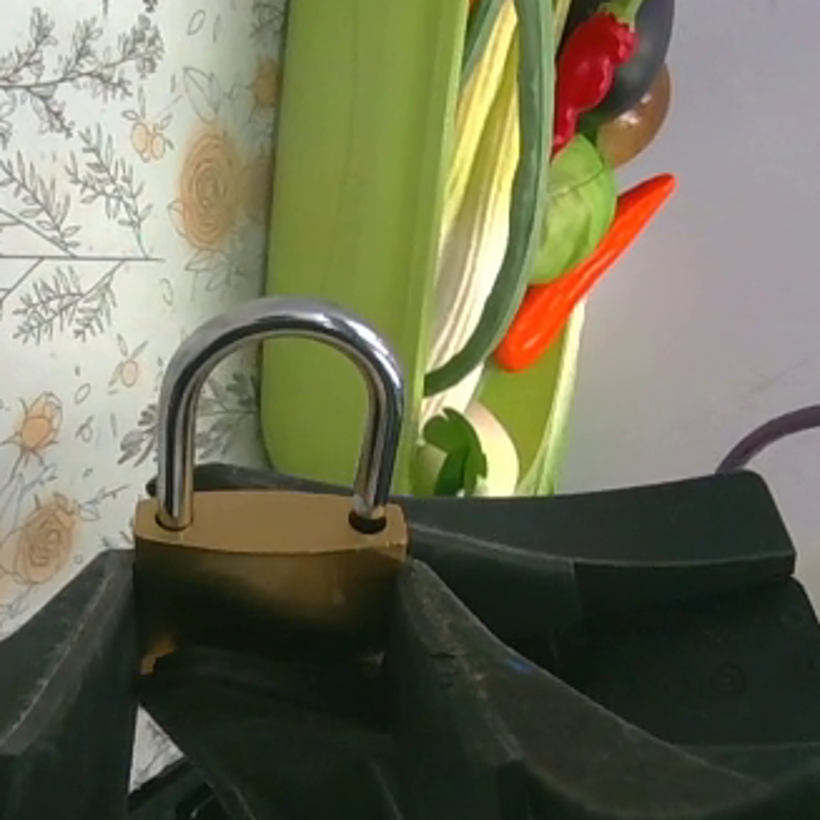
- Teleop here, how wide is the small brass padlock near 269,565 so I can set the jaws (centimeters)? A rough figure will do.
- About 3 cm.
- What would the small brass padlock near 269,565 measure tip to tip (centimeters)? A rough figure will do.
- About 5 cm.
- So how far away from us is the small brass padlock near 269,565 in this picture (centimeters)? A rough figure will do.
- About 14 cm.
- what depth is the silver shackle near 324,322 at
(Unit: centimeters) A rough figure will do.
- About 14 cm.
